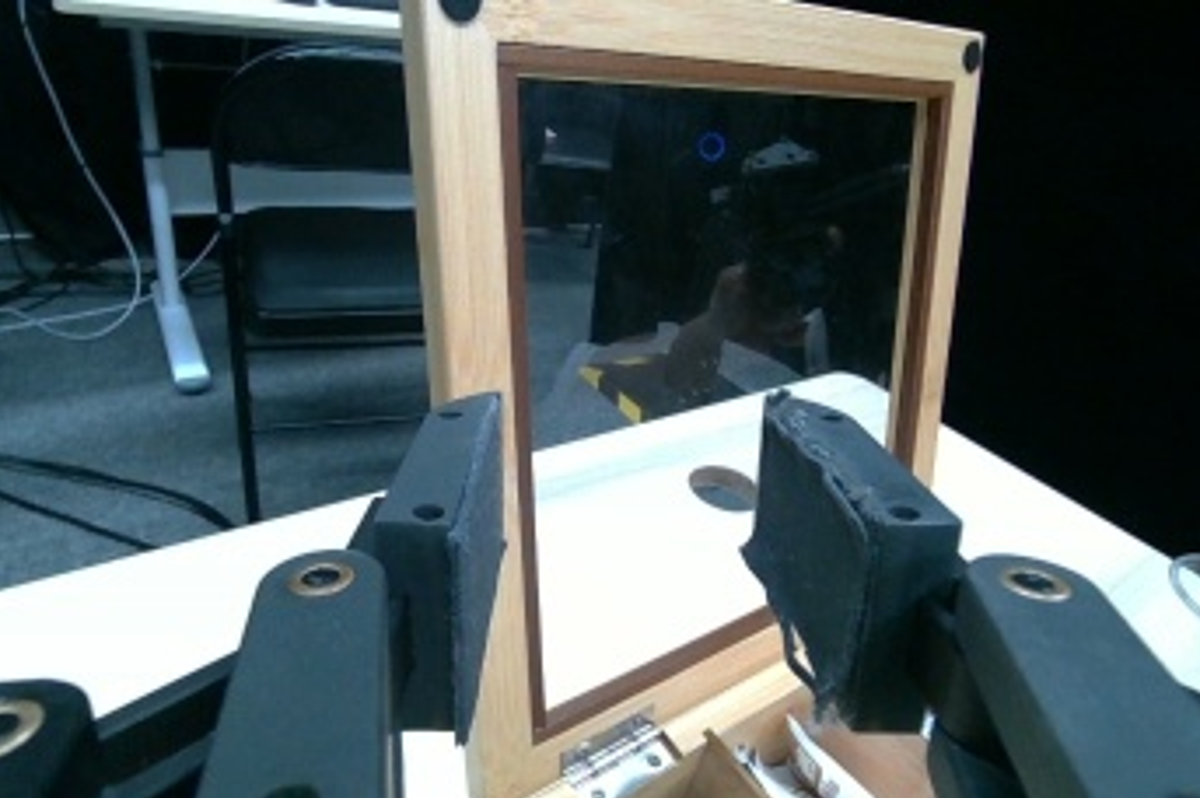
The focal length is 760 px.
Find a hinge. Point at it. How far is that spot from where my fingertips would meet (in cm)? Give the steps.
Where the fingertips would meet: at (635, 470), depth: about 11.4 cm
Hinge: at (624, 757), depth: about 24.6 cm
Ahead = object depth - fingertip depth = 24.6 - 11.4 = 13.2 cm
Right of the fingertips: about 0.8 cm
Down from the fingertips: about 10.2 cm
Distance = sqrt(ahead^2 + right^2 + down^2) = sqrt(13.2^2 + 0.8^2 + 10.2^2) = 16.7 cm
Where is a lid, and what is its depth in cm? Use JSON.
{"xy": [690, 155], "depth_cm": 21.3}
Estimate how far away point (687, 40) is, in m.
0.193
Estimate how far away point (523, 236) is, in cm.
18.6
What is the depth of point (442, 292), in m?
0.178
